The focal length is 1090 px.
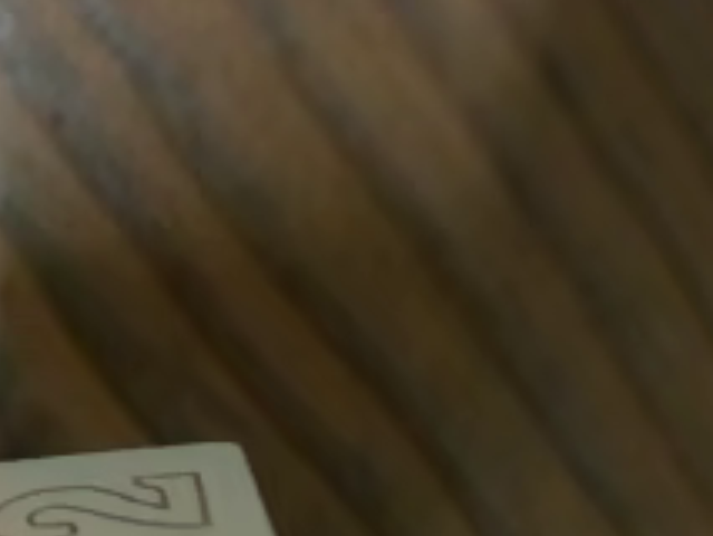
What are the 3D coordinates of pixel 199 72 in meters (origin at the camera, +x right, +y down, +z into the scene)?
(-0.015, -0.018, 0.105)

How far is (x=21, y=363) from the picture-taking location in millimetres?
106

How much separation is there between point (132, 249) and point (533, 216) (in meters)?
0.04

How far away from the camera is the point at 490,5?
110mm

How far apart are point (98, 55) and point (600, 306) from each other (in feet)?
0.19

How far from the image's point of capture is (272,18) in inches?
4.16

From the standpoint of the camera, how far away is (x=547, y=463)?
12.2 cm

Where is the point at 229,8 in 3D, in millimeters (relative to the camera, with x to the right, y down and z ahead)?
(-12, -24, 104)

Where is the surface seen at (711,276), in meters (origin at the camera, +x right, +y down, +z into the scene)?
(0.037, 0.001, 0.122)

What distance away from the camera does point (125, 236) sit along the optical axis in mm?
106

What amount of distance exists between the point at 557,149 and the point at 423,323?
0.02m

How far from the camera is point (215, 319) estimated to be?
110mm

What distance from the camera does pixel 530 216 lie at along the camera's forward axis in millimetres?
116

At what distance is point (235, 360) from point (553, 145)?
0.126 ft

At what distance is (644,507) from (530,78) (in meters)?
0.05

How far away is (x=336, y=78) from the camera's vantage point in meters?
0.11

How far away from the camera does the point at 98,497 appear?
3.88 inches

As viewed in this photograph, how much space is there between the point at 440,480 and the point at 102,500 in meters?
0.04
